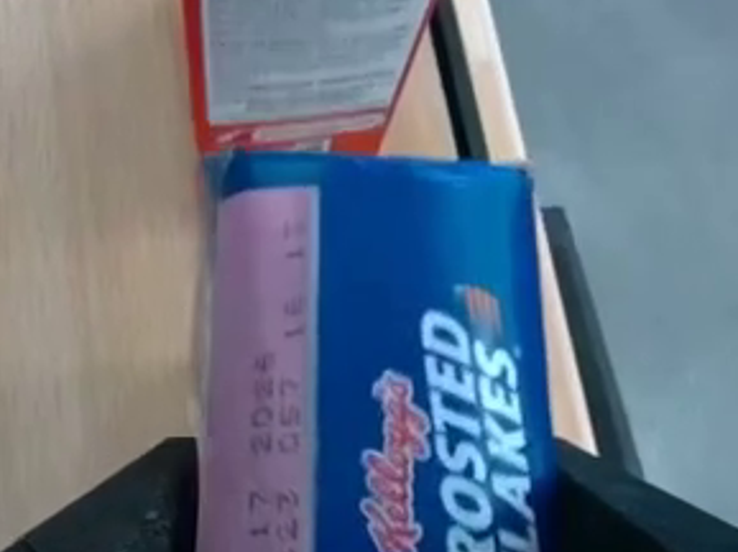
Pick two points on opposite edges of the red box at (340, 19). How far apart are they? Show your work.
Actual span ≈ 4.0 cm
Endpoints: (185, 19), (427, 19)
Span in the image = 427 - 185 = 242 px
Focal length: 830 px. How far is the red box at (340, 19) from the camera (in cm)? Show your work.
Depth = focal length · actual span / span in the image = 830 · 4.0 / 242 = 13.7 cm
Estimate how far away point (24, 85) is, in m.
0.224
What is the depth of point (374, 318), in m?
0.089
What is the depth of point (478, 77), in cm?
27.0
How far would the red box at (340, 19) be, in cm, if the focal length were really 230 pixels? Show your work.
Depth = focal length · actual span / span in the image = 230 · 4.0 / 242 = 3.8 cm
